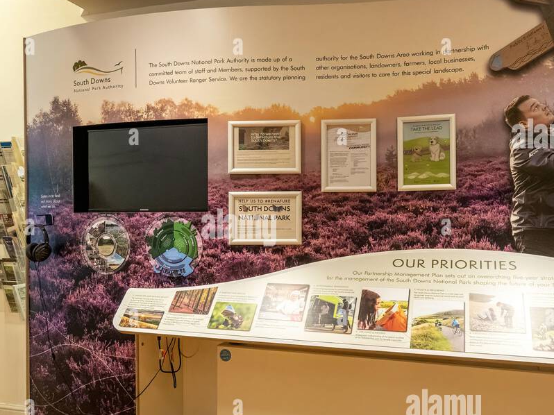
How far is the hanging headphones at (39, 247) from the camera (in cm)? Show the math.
Endpoints: (41, 226), (40, 262)
Physical span ≈ 20.5 cm
Span in the image = sqrt((41 - 40)^2 + (262 - 226)^2) = 36 px
Focal length ≈ 550 px
Depth = focal length * physical span / span in the image = 550 * 20.5 / 36 = 313.2 cm
